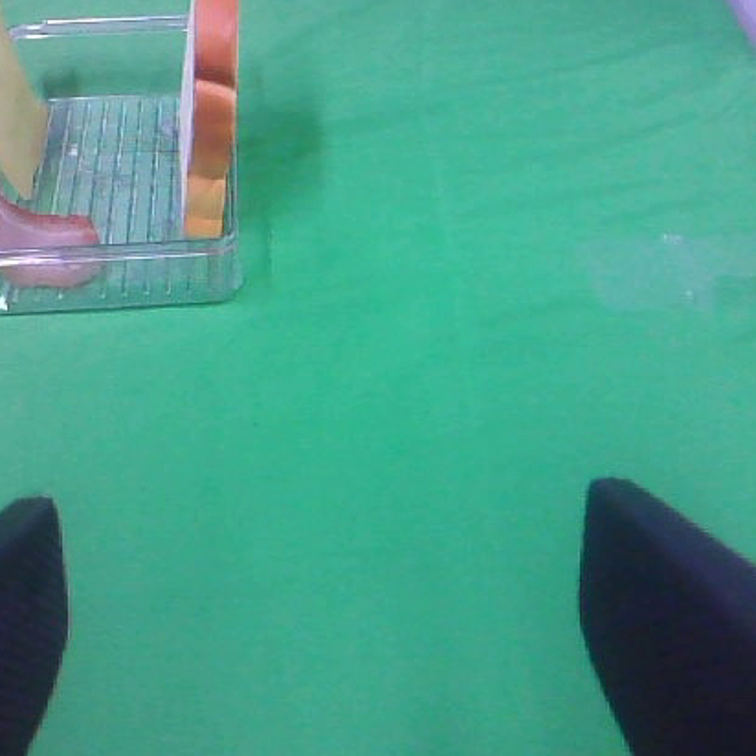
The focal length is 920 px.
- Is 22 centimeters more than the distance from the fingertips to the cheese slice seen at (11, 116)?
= No.
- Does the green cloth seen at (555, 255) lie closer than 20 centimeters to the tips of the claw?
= No.
